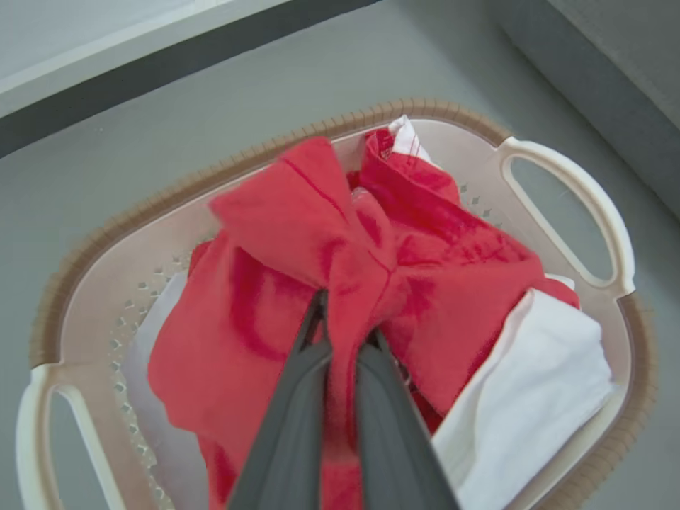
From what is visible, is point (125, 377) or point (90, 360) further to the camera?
point (125, 377)

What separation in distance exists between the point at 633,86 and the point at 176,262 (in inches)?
16.71

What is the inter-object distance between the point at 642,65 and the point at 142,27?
18.63 inches

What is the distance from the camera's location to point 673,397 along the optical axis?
330mm

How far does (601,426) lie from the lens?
17.0 centimetres

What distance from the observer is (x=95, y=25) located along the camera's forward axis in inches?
12.55

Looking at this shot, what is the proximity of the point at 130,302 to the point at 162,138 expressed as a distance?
0.794 ft

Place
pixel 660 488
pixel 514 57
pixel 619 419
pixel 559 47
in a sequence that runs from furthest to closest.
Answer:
pixel 514 57 > pixel 559 47 > pixel 660 488 > pixel 619 419

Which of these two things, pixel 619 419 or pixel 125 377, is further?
pixel 125 377

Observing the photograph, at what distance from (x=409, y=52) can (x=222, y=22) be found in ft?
0.793

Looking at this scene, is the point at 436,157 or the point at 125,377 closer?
the point at 125,377

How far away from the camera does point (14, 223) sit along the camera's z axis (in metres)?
0.330

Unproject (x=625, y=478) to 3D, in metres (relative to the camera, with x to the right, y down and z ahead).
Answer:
(0.264, 0.206, 0.300)

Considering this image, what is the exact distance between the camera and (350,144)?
0.739 ft

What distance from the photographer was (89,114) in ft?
1.229

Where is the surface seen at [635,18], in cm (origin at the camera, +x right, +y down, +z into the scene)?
(25.3, -20.3, 29.2)

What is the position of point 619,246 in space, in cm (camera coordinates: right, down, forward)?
(15.1, -0.5, 18.5)

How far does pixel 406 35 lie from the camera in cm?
48.3

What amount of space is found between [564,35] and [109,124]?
492 mm

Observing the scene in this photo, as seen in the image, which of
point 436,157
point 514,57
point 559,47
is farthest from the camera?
point 514,57

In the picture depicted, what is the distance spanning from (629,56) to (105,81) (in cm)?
51.0

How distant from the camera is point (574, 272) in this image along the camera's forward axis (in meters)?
0.215

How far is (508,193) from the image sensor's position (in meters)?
0.238
